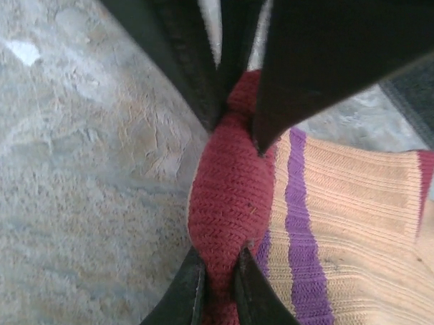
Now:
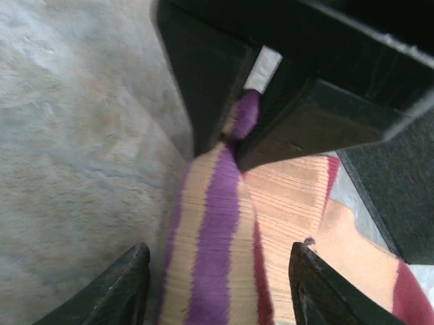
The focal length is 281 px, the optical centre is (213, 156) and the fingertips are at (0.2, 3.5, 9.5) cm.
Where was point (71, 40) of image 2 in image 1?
[113, 68]
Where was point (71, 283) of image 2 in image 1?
[115, 298]
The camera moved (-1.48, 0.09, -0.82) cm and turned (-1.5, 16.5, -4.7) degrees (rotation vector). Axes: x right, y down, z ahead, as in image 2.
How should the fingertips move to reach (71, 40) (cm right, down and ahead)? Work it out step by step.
In image 1: (113, 68)
Lens distortion: small
With the camera's turn undone = (113, 68) rotated by (1.5, -16.5, 4.7) degrees = (17, 32)
Parallax in x = 17 - 71 = -54 px
Pixels from centre = 17 - 213 = -196 px
Depth = (focal length * move right - pixels from centre * move ahead) / parallax = (281 * (-1.48) - (-196) * (-0.82)) / (-54) = (-415.88 - 160.72) / (-54) = -576.6 / (-54) = 10.7 cm
Right of the camera = (x - centre x) * depth / focal length = (71 - 213) * 10.7 / 281 = -5.4 cm
Down from the camera = (y - centre y) * depth / focal length = (40 - 156) * 10.7 / 281 = -4.4 cm
From the fingertips = (right, down, depth) - fingertips = (-5.4, -4.4, 10.7) - (0.2, 3.5, 9.5) = (-5.6, -7.9, 1.2) cm
Would the fingertips close on that exact spot? no
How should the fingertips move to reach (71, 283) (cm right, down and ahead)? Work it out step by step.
In image 1: (115, 298)
Lens distortion: small
With the camera's turn undone = (115, 298) rotated by (1.5, -16.5, 4.7) degrees = (-1, 298)
Parallax in x = -1 - 71 = -72 px
Pixels from centre = -1 - 213 = -214 px
Depth = (focal length * move right - pixels from centre * move ahead) / parallax = (281 * (-1.48) - (-214) * (-0.82)) / (-72) = (-415.88 - 175.48) / (-72) = -591.36 / (-72) = 8.2 cm
Right of the camera = (x - centre x) * depth / focal length = (71 - 213) * 8.2 / 281 = -4.1 cm
Down from the camera = (y - centre y) * depth / focal length = (283 - 156) * 8.2 / 281 = 3.7 cm
From the fingertips = (right, down, depth) - fingertips = (-4.1, 3.7, 8.2) - (0.2, 3.5, 9.5) = (-4.3, 0.2, -1.3) cm
Would the fingertips close on that exact spot? maybe
